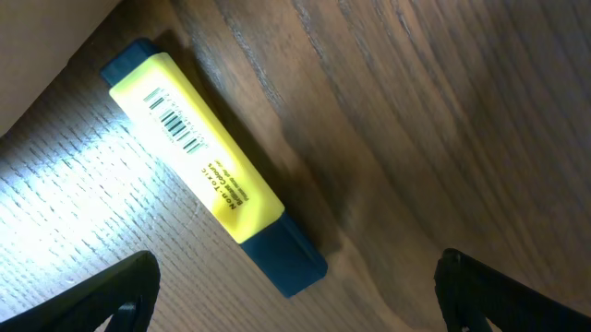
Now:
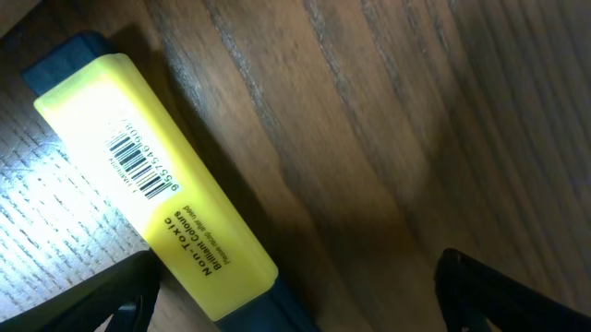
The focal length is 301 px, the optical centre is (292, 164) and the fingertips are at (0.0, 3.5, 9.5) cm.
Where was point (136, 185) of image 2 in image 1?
[180, 146]
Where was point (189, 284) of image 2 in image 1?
[220, 216]
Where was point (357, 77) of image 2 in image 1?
[337, 58]
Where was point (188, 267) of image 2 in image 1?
[219, 204]
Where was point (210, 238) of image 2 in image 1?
[233, 182]
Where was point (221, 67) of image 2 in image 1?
[234, 57]
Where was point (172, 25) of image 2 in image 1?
[197, 28]
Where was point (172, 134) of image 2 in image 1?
[202, 108]
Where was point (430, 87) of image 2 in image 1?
[396, 62]
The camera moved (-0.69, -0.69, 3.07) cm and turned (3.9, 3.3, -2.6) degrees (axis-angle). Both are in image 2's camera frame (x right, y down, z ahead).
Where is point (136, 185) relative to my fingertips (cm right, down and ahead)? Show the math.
In image 1: (180, 146)
Lens distortion: small
With the camera's turn undone = (180, 146) rotated by (-3.9, -3.3, 2.6) degrees = (161, 161)
Shift in x = 161 − 136 = 25 px
Pixels from centre = 161 − 292 = -131 px
Depth = (focal length × move right − pixels from centre × move ahead) / shift = (301 × (-0.69) − (-131) × 3.07) / 25 = (-207.69 − (-402.17)) / 25 = 194.48 / 25 = 7.8 cm
Right of the camera = (x − centre x) × depth / focal length = (136 − 292) × 7.8 / 301 = -4.0 cm
Down from the camera = (y − centre y) × depth / focal length = (185 − 164) × 7.8 / 301 = 0.5 cm
From the fingertips = (right, down, depth) − fingertips = (-4.0, 0.5, 7.8) − (0.0, 3.5, 9.5) = (-4.0, -3.0, -1.7) cm
Between the fingers? no
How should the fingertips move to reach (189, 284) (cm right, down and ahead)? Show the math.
In image 1: (220, 216)
Lens distortion: small
With the camera's turn undone = (220, 216) rotated by (-3.9, -3.3, 2.6) degrees = (197, 235)
Shift in y = 235 − 284 = -49 px
Pixels from centre = 235 − 164 = 71 px
Depth = (focal length × move down − pixels from centre × move ahead) / shift = (301 × (-0.69) − 71 × 3.07) / (-49) = (-207.69 − 217.97) / (-49) = -425.66 / (-49) = 8.7 cm
Right of the camera = (x − centre x) × depth / focal length = (189 − 292) × 8.7 / 301 = -3.0 cm
Down from the camera = (y − centre y) × depth / focal length = (284 − 164) × 8.7 / 301 = 3.5 cm
From the fingertips = (right, down, depth) − fingertips = (-3.0, 3.5, 8.7) − (0.0, 3.5, 9.5) = (-3.0, 0.0, -0.8) cm
Between the fingers? maybe
